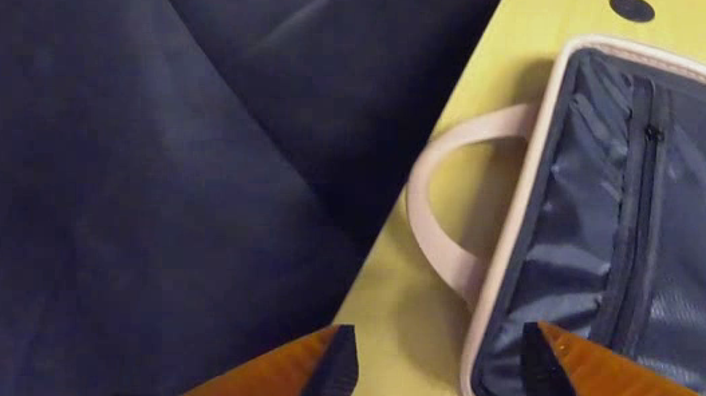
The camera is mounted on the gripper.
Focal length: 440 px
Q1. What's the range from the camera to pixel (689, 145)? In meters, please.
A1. about 0.248 meters

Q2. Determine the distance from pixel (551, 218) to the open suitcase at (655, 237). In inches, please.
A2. about 3.1 inches

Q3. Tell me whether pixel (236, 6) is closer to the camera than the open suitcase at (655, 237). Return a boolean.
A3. false

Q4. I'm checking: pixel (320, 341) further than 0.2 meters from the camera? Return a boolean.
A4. false

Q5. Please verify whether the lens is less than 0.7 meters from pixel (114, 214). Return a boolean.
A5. true

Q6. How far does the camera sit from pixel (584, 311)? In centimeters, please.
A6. about 22.7 centimeters

